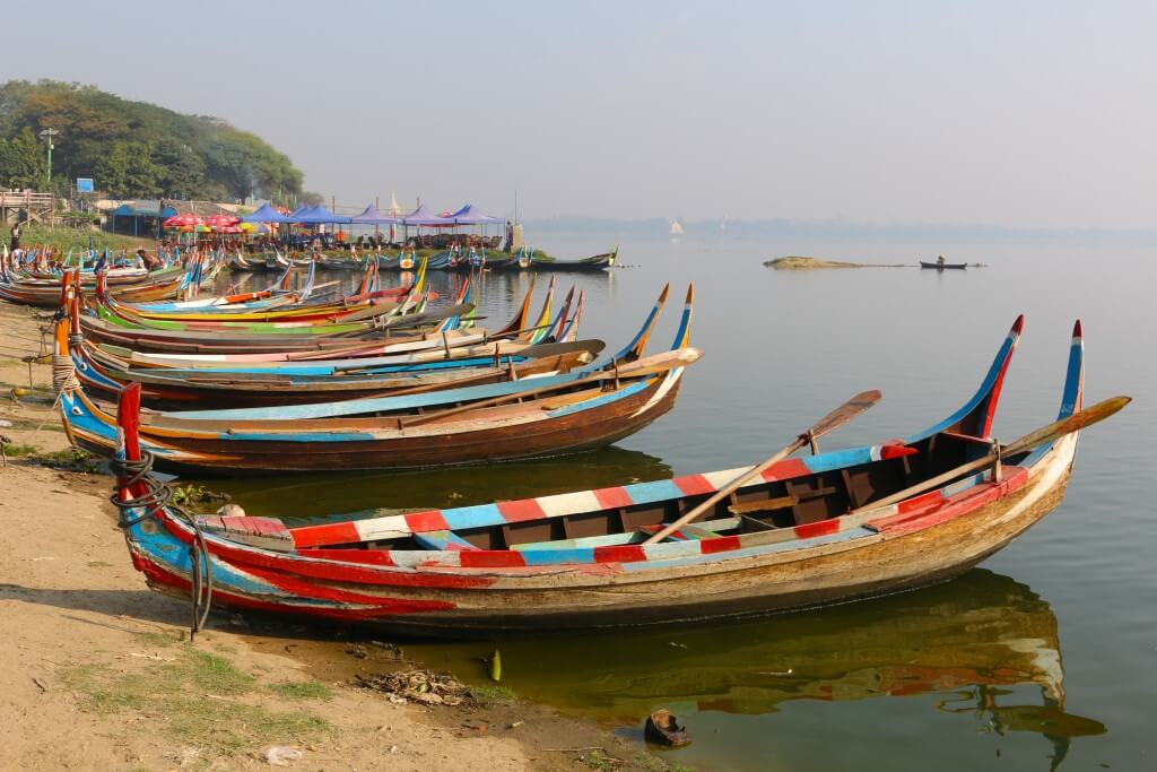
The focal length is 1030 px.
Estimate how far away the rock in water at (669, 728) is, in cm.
641.0
